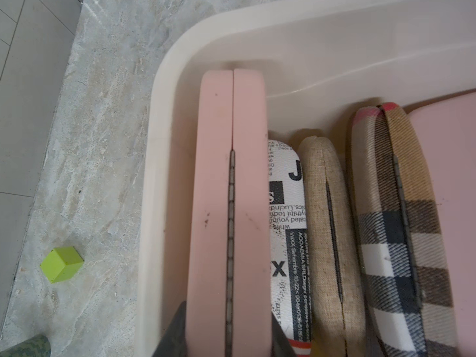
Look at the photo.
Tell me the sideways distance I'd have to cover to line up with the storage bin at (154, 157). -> Left: 3.2 cm
